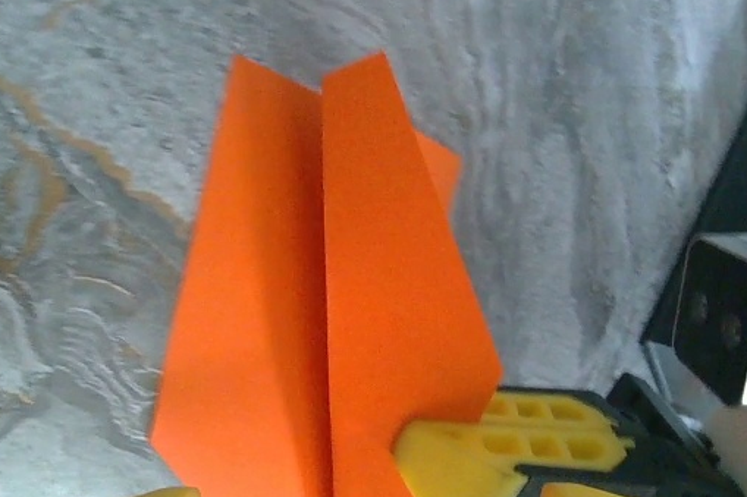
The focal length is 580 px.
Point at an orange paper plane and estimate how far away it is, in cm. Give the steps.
Pixel: (316, 403)
Opposite edges: (176, 311), (496, 384)
Size in the image = √((496 - 176)² + (384 - 311)²) = 328 px
True size ≈ 9.0 cm
Distance from the camera = focal length · true size / size in the image = 580 · 9.0 / 328 = 15.9 cm
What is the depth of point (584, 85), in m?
0.256
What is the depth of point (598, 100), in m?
0.270
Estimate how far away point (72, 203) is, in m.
0.117
